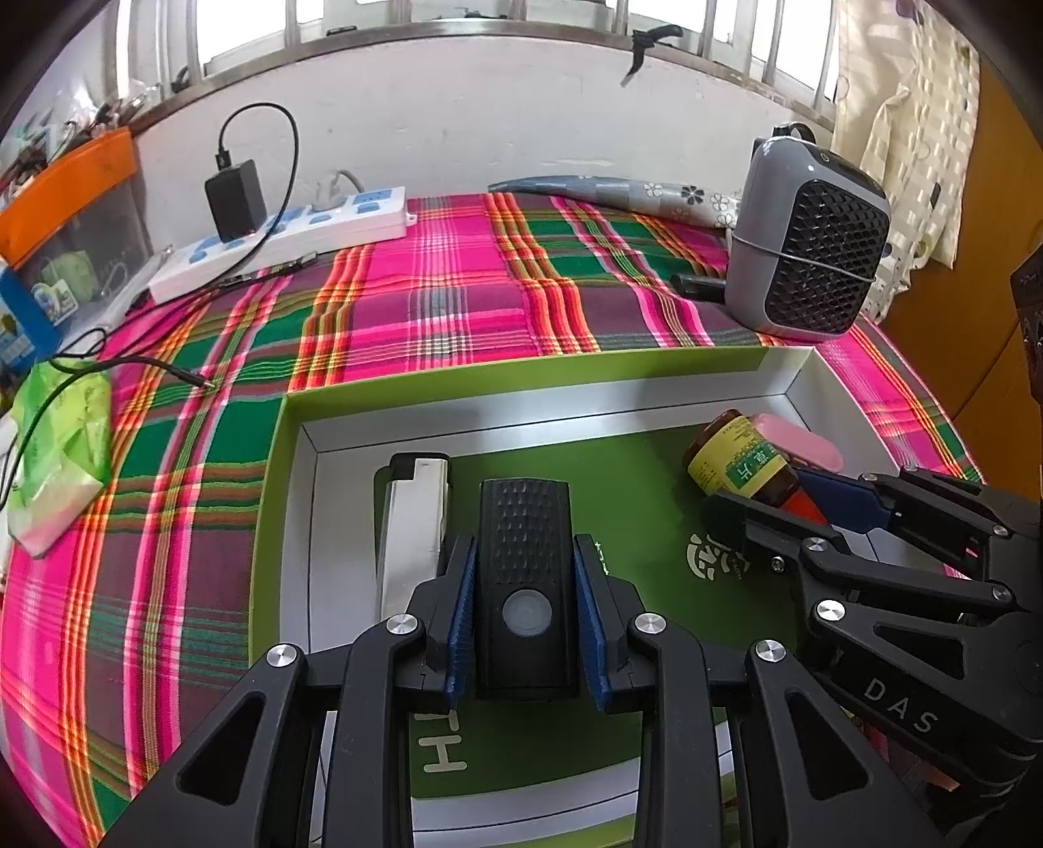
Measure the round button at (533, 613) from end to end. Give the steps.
Actual size ≈ 1.3 cm
Edges: (502, 613), (552, 613)
Size in pixels = 552 − 502 = 50 px
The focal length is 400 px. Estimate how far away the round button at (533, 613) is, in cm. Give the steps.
Distance from the camera = focal length × actual size / size in pixels = 400 × 1.3 / 50 = 10.4 cm
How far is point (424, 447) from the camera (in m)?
0.153
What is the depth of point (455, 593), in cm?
8.9
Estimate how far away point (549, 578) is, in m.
0.103
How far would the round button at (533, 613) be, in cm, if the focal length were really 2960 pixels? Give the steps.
Distance from the camera = focal length × actual size / size in pixels = 2960 × 1.3 / 50 = 77.0 cm
